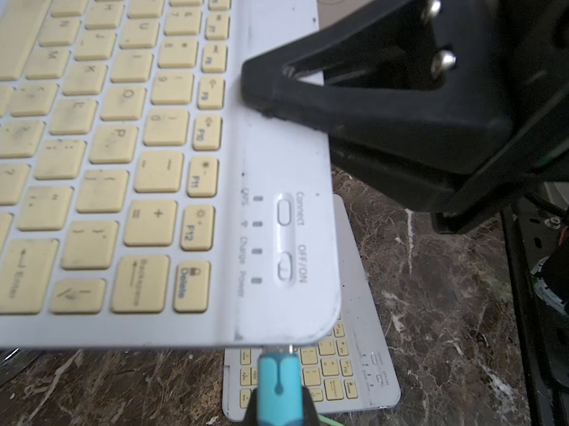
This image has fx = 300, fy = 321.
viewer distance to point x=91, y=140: 0.10 m
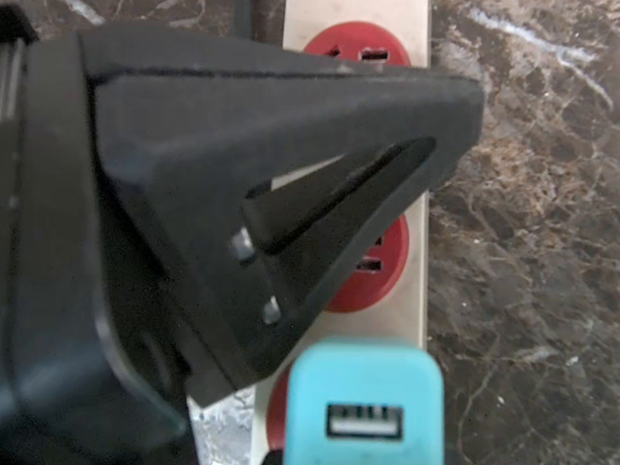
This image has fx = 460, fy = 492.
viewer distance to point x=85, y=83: 0.07 m
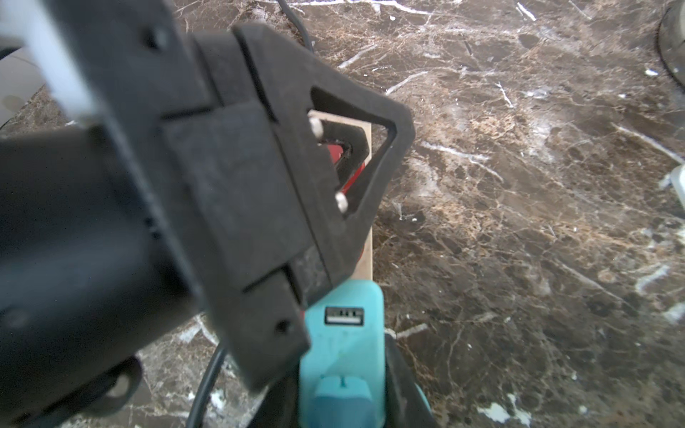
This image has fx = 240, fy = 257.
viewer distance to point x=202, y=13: 0.28 m
